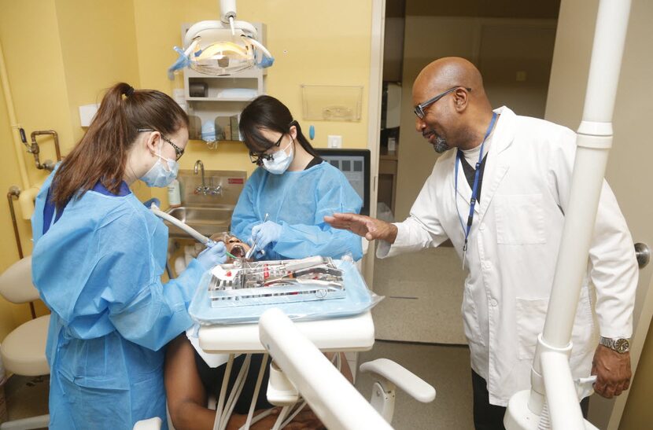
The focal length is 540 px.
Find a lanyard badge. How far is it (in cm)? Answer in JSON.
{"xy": [474, 188], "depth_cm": 140.2}
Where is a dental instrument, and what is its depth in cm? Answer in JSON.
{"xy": [256, 242], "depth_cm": 156.6}
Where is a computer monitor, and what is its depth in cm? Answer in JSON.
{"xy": [352, 170], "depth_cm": 225.5}
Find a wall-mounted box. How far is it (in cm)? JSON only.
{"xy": [331, 102], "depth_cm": 228.6}
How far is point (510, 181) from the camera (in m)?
1.347
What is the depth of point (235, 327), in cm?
96.0
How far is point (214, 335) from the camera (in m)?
0.948
